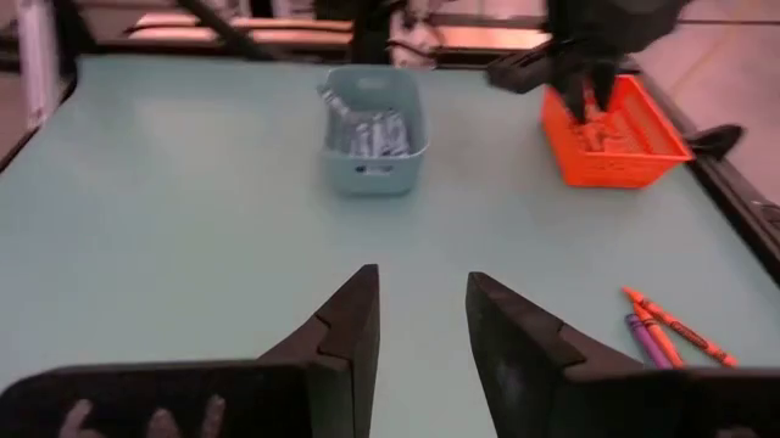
**Question:** Which side would I find the teal tray located at (371, 128) on relative to my fingers, left or right?
**Answer:** left

**Question:** If we only count the gripper's forward direction, how far is the teal tray located at (371, 128) from the fingertips?
**Answer:** 13.6 inches

